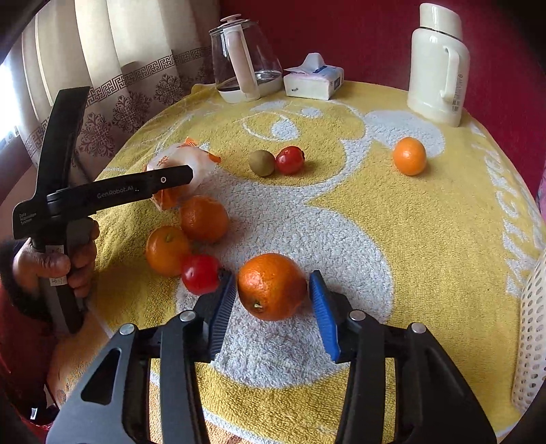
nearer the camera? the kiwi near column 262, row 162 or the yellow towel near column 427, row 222 That would be the yellow towel.
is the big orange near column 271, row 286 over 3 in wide No.
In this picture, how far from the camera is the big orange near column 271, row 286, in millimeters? The camera is 103 mm from the big orange near column 271, row 286.
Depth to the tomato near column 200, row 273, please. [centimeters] 12.8 cm, roughly.
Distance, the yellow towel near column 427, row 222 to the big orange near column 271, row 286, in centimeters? Best guess: 14.7 cm.
